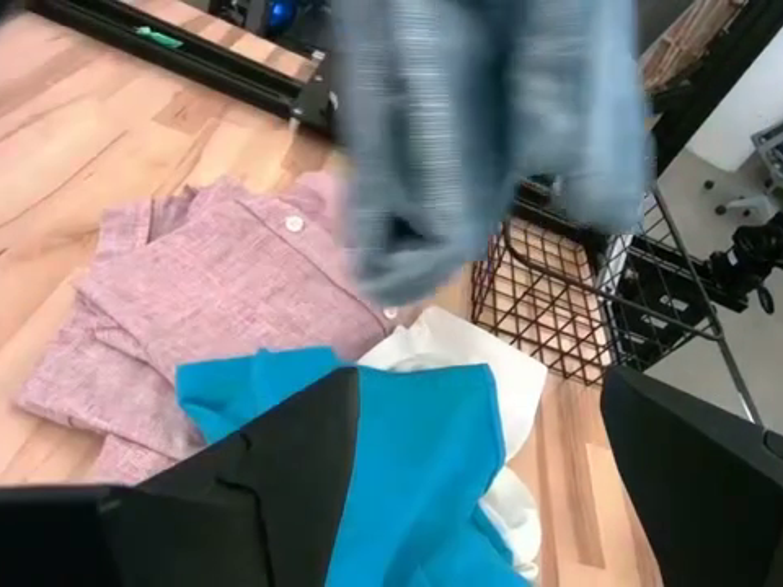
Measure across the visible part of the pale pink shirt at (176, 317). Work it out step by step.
True span ≈ 29.9 cm
Endpoints: (21, 407), (334, 227)
Span in the image = √((334 - 21)² + (407 - 227)²) = 361 px
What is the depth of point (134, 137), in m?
0.512
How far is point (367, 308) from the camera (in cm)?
48.6
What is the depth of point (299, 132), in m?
0.637
